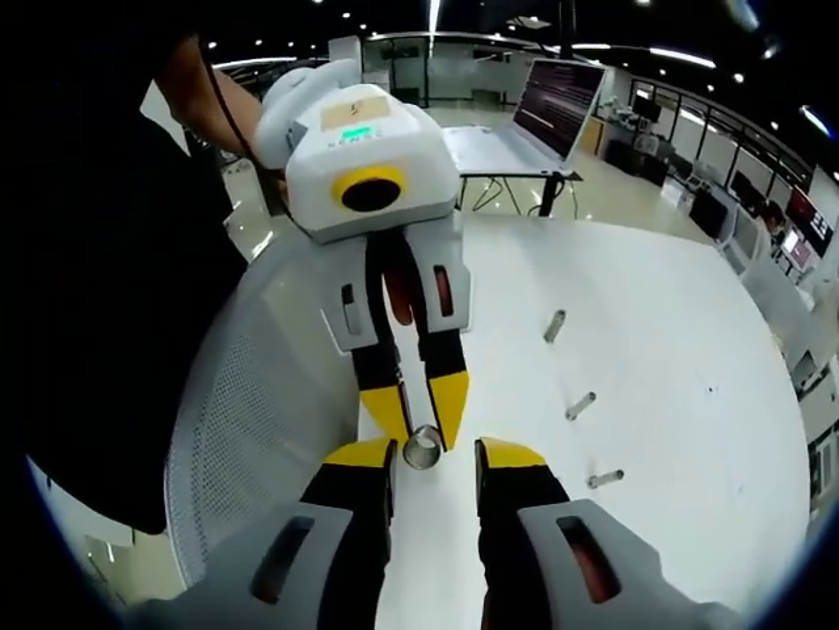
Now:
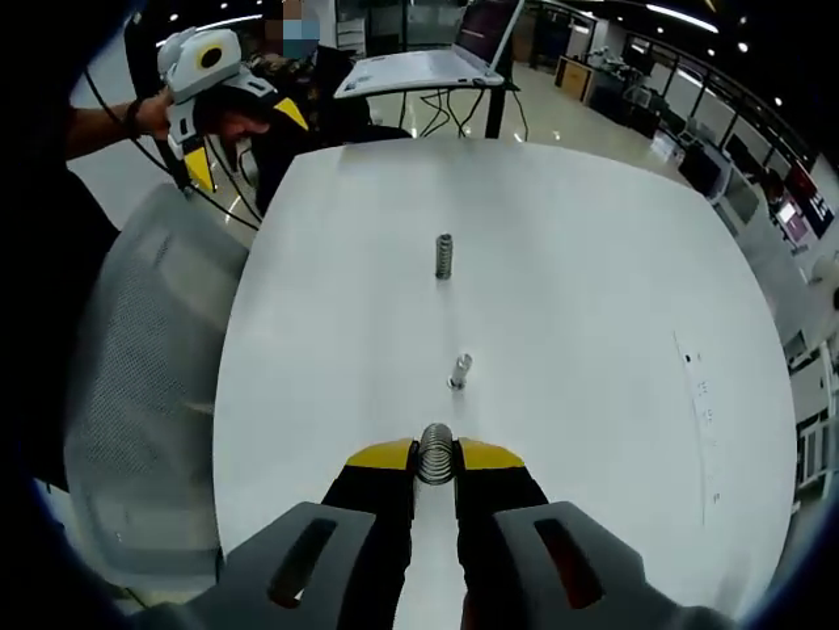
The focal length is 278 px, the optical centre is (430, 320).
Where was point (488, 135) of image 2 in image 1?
[542, 213]
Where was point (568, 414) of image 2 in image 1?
[638, 432]
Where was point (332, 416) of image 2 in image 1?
hidden
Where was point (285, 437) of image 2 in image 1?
[442, 469]
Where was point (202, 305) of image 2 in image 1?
[331, 352]
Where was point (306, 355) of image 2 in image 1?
hidden
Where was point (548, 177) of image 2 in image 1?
[602, 254]
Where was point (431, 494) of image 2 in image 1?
hidden
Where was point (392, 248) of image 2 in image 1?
[507, 316]
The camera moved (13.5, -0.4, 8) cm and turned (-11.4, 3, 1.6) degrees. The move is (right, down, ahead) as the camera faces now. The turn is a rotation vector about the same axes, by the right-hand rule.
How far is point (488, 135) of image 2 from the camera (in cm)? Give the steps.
Same point in image 1: (542, 213)
Lens distortion: too large to triangulate
Depth ≈ 56.4 cm
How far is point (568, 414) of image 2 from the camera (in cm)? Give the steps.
Same point in image 1: (638, 432)
Lens distortion: too large to triangulate
Depth ≈ 22.8 cm
